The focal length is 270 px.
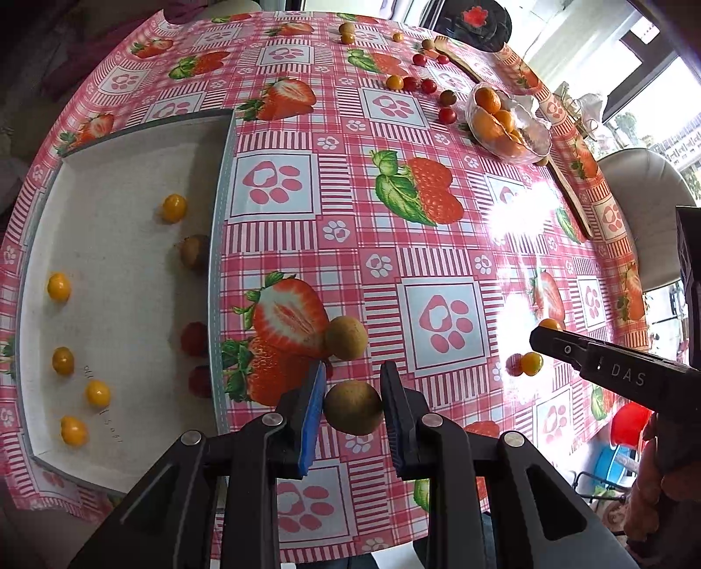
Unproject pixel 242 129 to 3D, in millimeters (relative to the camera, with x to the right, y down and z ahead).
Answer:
(-103, -158, 202)

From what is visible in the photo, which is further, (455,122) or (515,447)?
(455,122)

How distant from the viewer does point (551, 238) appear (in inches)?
9.91

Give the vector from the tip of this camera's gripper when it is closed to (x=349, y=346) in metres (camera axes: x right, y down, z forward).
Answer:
(-0.002, -0.007, 0.026)

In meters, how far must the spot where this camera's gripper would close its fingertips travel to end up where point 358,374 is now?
0.047

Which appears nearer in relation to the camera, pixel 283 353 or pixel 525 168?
pixel 283 353

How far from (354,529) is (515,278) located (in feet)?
0.834

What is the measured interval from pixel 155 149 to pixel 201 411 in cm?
23.1

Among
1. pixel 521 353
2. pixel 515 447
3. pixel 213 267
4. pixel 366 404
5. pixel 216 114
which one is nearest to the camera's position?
pixel 515 447

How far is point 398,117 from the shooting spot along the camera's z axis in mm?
243

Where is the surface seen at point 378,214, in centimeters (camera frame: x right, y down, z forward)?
(2.0, -6.6, 20.5)

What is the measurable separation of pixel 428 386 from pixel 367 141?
0.219 meters

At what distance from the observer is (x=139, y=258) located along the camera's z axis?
0.154m

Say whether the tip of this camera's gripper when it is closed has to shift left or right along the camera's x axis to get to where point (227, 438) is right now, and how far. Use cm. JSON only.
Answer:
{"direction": "left", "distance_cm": 4.0}

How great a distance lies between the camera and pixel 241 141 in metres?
0.198

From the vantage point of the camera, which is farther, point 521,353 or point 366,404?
point 521,353

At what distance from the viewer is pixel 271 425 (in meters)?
0.075

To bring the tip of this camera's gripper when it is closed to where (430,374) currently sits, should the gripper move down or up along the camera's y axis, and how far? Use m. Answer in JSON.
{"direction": "down", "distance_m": 0.020}

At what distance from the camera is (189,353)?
14.2cm

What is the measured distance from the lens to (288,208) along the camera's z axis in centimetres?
19.1

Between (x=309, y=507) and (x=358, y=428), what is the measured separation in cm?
10.3

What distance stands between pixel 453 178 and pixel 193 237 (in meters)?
0.232

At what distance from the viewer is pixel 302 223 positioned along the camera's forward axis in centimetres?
19.1

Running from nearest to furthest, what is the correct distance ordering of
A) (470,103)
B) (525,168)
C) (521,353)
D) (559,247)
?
(521,353) < (470,103) < (559,247) < (525,168)

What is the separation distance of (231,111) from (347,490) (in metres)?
0.301

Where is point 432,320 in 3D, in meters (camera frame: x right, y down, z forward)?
(0.059, 0.016, 0.194)

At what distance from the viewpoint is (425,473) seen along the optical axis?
0.066 m
